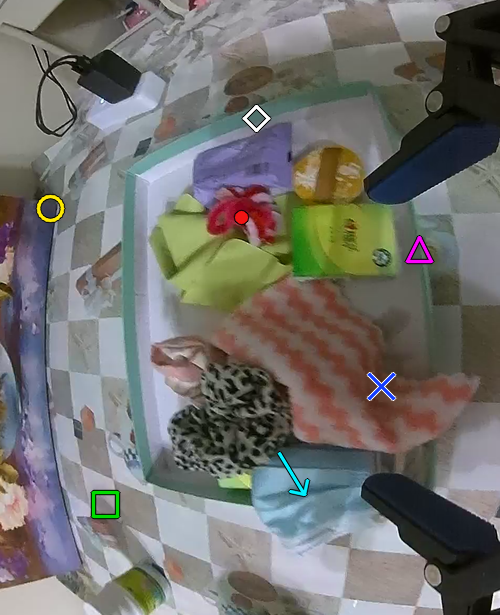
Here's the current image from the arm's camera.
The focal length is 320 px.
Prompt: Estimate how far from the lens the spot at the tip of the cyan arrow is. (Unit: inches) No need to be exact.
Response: 7 inches.

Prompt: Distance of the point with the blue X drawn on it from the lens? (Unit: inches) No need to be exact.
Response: 7 inches.

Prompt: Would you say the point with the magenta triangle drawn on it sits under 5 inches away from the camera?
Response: No.

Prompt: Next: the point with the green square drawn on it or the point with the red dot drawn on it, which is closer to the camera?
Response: The point with the red dot drawn on it.

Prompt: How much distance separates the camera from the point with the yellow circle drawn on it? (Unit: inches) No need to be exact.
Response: 16 inches.

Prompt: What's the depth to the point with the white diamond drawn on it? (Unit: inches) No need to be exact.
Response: 9 inches.

